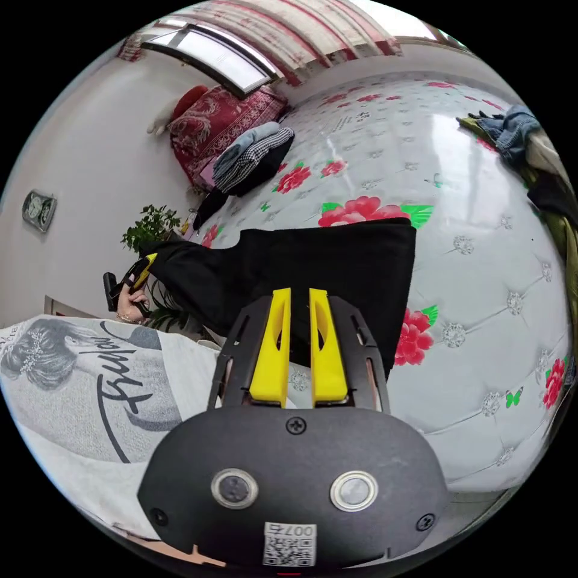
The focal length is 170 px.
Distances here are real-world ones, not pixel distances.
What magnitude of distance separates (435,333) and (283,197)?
534 millimetres

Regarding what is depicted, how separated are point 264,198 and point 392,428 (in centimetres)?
68.5

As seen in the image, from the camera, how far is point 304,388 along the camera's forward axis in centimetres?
25.2

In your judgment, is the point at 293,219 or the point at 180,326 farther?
the point at 180,326

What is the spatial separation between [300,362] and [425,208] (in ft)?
1.15

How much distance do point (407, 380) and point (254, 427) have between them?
220 mm

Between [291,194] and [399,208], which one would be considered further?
[291,194]

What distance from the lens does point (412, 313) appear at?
0.20 metres

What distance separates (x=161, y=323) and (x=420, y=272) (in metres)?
1.66

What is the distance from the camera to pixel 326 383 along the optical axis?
6.2cm

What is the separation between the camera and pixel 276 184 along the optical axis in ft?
1.85

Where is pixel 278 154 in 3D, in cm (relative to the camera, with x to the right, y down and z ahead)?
(-5.0, -61.9, 59.6)

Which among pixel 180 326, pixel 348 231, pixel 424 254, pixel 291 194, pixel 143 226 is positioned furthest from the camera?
pixel 180 326

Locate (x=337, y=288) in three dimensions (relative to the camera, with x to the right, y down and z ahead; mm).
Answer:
(78, -11, 270)

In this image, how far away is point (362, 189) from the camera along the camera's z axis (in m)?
0.32

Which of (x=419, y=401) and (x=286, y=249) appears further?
(x=286, y=249)

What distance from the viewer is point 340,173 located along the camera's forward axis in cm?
37.6

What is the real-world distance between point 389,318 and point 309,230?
0.777ft

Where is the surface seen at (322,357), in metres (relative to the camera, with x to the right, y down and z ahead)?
(0.015, 0.028, 0.072)

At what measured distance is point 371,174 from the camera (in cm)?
31.2

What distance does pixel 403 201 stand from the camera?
247 mm

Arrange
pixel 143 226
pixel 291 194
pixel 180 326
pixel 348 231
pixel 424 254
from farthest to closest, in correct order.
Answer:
pixel 180 326
pixel 143 226
pixel 291 194
pixel 348 231
pixel 424 254

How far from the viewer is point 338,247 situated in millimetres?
292
